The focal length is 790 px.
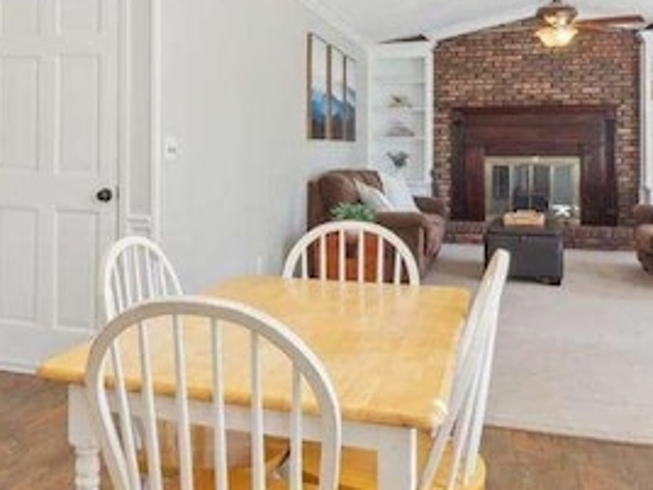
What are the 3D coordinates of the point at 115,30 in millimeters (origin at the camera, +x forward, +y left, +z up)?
(3628, 1014, 1032)

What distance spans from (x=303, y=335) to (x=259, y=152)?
3.64 metres

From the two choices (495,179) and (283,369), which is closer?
(283,369)

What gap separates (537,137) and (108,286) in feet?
26.3

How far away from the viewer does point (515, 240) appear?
21.9 feet

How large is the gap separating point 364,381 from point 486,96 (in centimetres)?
834

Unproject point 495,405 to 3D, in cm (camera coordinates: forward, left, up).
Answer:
(371, -71, -69)

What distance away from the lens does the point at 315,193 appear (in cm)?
681

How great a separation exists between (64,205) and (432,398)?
2.76 meters

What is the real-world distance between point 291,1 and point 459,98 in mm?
3858

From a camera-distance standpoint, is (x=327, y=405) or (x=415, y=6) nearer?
(x=327, y=405)

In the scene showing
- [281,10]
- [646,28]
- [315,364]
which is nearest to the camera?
[315,364]

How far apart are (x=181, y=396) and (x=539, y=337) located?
3943 mm

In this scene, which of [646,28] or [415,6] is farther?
[646,28]

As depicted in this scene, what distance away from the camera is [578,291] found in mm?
6503

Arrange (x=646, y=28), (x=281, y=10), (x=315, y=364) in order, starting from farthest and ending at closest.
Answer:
(x=646, y=28) > (x=281, y=10) > (x=315, y=364)

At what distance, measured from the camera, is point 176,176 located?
12.9 ft

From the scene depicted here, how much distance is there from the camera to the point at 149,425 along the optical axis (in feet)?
4.39

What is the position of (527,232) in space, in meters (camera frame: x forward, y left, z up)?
(6.67, -1.56, 0.12)

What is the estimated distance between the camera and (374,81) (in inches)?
388

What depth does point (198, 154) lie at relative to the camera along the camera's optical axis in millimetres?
4239

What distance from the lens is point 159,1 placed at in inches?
142

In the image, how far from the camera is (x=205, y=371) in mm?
1559
